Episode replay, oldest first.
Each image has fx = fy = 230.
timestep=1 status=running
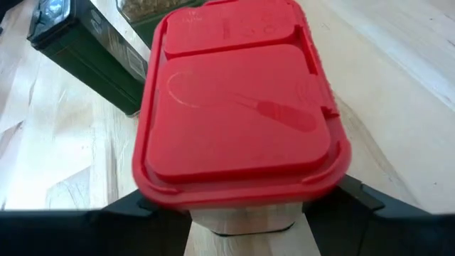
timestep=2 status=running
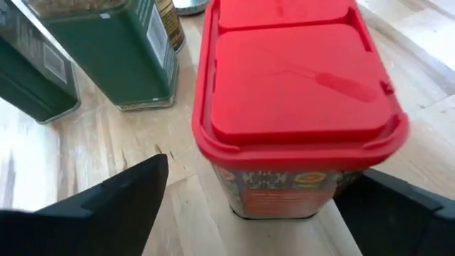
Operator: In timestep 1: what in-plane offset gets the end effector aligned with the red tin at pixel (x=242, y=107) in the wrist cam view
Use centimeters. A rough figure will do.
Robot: left by 1 centimeter, up by 4 centimeters
